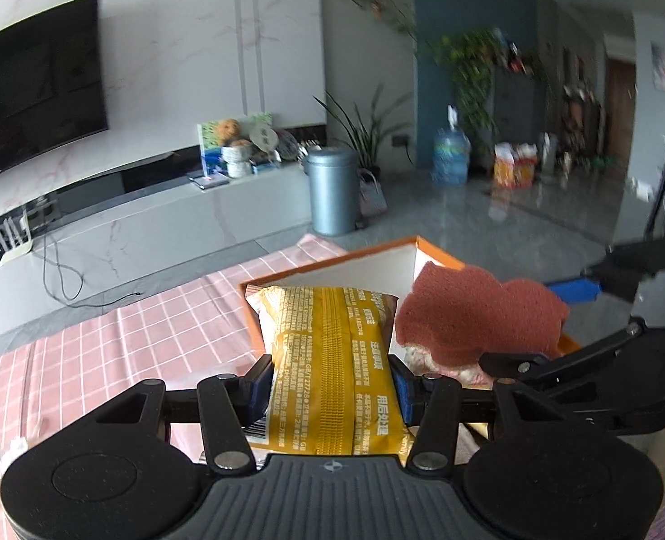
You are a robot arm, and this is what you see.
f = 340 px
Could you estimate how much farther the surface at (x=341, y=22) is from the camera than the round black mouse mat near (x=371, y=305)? Round black mouse mat not visible
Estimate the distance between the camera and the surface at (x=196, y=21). Approx. 1.23 meters
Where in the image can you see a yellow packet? (x=331, y=342)
